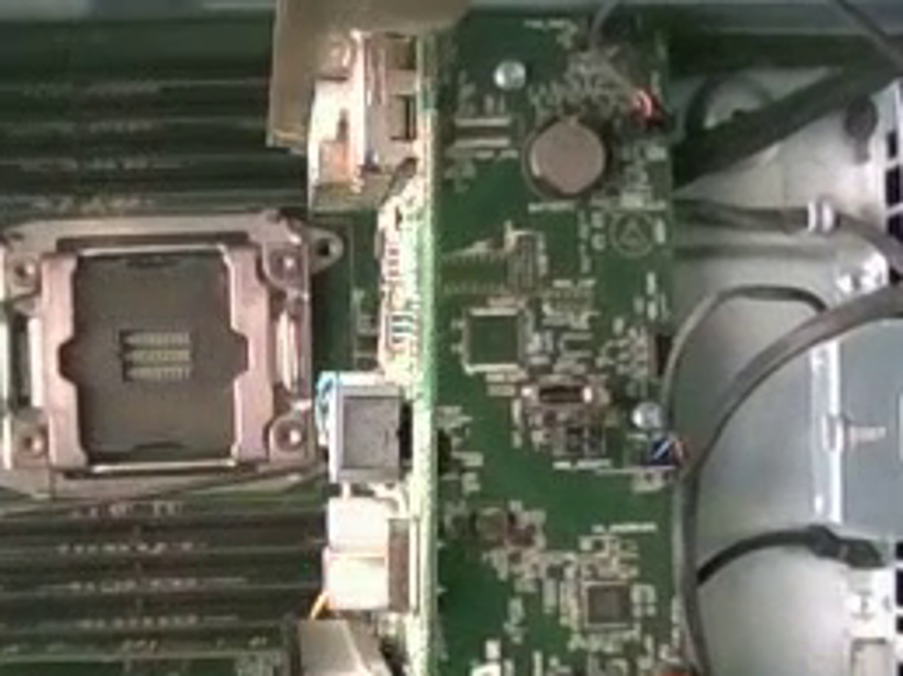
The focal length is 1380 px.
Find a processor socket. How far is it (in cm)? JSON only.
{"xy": [155, 327], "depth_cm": 37.4}
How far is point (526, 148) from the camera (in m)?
0.378
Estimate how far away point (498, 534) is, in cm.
37.9
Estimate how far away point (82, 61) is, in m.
0.373
